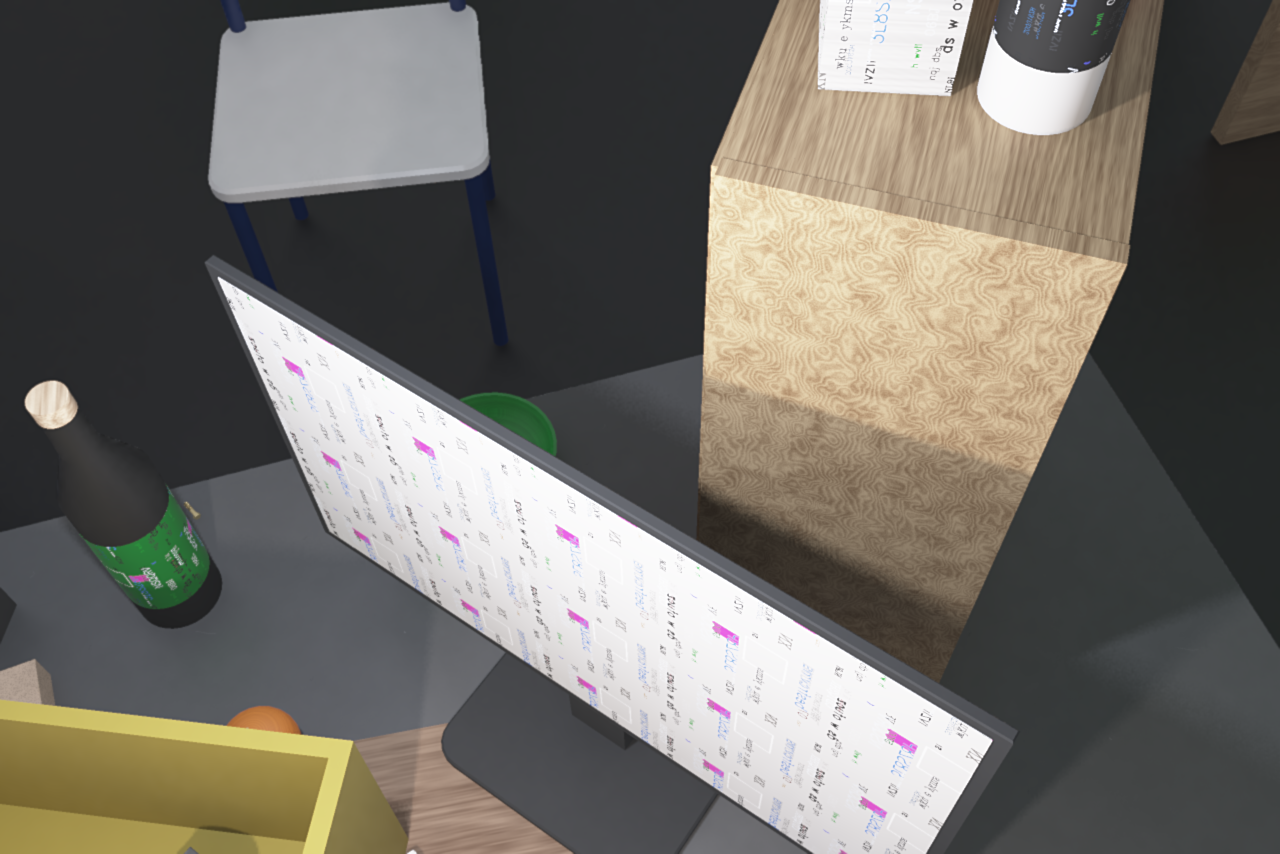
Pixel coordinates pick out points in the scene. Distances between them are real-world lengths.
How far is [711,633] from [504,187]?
1981 mm

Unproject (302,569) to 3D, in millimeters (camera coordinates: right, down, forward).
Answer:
(-311, 131, 1161)

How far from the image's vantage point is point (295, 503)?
3.941 feet

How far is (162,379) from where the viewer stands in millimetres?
2326

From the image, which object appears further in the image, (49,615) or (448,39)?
(448,39)

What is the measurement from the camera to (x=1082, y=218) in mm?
620

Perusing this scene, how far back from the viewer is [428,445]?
0.792 meters

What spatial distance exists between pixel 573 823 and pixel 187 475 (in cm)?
142.2

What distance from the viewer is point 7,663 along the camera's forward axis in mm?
1112

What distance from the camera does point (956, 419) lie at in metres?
0.738

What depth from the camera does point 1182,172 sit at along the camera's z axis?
8.478 ft

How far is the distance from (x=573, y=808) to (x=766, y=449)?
378mm

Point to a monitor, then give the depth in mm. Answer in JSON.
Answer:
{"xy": [610, 627], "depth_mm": 830}

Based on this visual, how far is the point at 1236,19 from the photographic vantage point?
9.366 ft

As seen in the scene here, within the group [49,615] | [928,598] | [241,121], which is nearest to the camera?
[928,598]

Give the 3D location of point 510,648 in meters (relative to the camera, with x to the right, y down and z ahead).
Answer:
(-0.103, 0.176, 0.999)

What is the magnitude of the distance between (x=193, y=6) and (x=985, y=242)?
2.769 meters
